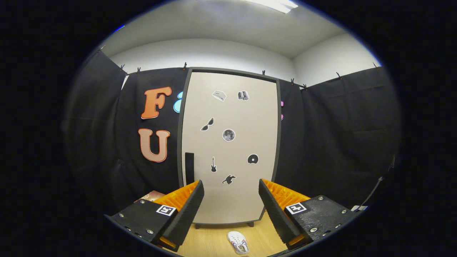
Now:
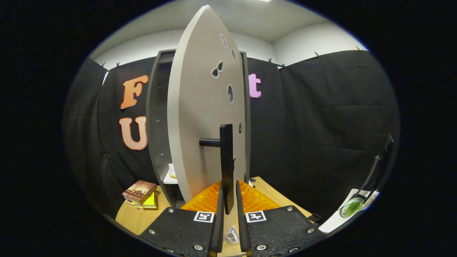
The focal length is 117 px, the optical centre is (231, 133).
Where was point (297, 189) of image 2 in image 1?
hidden
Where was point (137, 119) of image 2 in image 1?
[158, 132]
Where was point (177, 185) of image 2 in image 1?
hidden
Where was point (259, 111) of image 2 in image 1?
hidden
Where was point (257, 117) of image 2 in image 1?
hidden
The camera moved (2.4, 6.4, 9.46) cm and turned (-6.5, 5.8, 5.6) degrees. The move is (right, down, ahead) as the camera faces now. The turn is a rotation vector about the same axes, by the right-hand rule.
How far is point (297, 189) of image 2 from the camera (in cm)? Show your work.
Match in image 1: hidden, so can't triangulate
Depth ≈ 92.5 cm
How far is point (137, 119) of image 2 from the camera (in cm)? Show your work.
Match in image 1: (158, 132)
Lens distortion: too large to triangulate
Depth ≈ 65.0 cm
